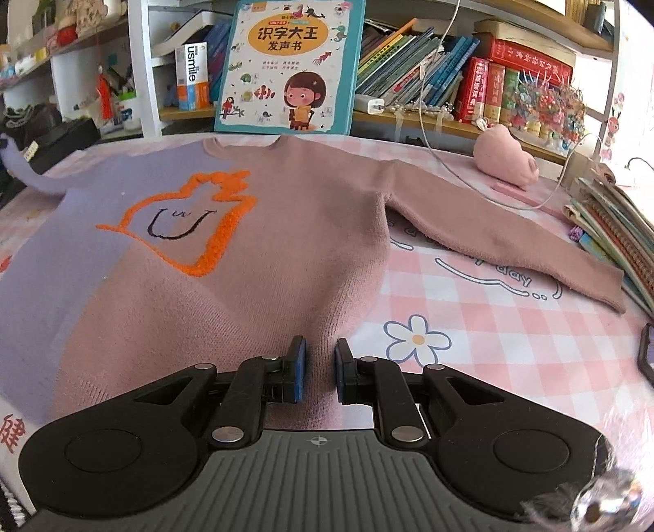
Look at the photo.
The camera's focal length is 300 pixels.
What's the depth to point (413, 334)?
0.185m.
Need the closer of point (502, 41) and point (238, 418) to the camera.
Point (238, 418).
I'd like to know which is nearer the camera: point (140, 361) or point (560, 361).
Point (140, 361).
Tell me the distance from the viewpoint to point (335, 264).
0.213m.
